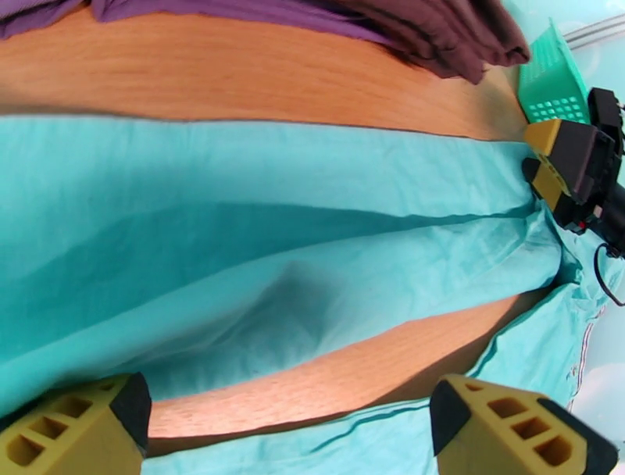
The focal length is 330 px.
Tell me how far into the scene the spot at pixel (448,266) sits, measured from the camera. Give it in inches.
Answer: About 7.2 in.
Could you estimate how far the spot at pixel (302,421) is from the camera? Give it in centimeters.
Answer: About 13.9 cm.
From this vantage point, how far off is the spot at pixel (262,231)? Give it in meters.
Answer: About 0.139 m.
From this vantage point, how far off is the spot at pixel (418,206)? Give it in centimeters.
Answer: About 18.2 cm.
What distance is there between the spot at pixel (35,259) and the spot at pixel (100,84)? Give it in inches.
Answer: About 3.1 in.
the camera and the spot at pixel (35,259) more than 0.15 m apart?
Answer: No.
